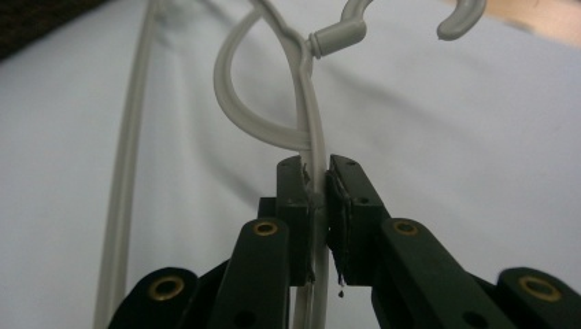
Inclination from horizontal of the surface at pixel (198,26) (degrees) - 0 degrees
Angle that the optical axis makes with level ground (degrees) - 61 degrees
